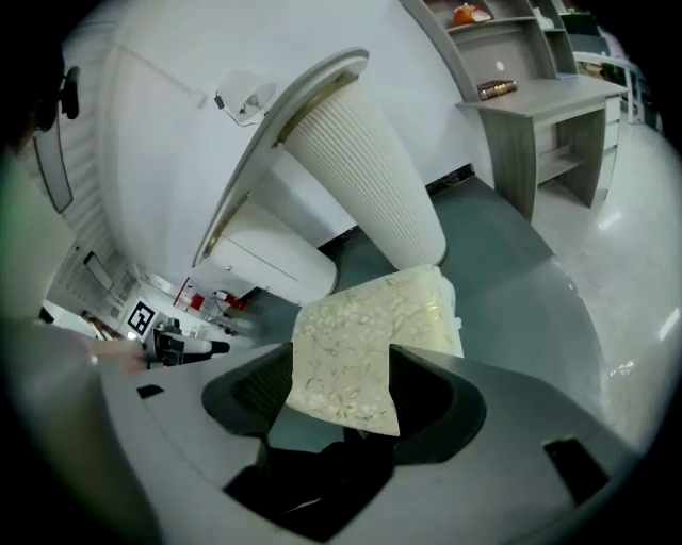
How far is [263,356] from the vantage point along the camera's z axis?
66 mm

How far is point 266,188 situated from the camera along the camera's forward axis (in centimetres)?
86.4

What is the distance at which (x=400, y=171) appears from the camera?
14.44 inches

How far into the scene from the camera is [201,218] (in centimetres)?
41.5

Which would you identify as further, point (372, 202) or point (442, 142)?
point (442, 142)

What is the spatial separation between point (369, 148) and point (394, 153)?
0.078 m

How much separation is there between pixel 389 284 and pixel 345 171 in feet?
0.942

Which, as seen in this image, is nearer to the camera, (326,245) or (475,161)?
(475,161)

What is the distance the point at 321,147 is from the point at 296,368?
1.591 feet

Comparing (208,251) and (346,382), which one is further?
(208,251)

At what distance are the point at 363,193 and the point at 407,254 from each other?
0.301 meters

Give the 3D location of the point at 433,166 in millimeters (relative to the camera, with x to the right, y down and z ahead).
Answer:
(489, -554, 711)

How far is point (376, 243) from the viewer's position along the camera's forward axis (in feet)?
1.954

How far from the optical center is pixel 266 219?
74.6 cm

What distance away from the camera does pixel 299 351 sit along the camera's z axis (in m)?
0.324

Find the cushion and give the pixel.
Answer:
(372, 330)

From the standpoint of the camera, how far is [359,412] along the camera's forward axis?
186mm

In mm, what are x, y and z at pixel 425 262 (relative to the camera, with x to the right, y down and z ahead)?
(336, -29, 605)
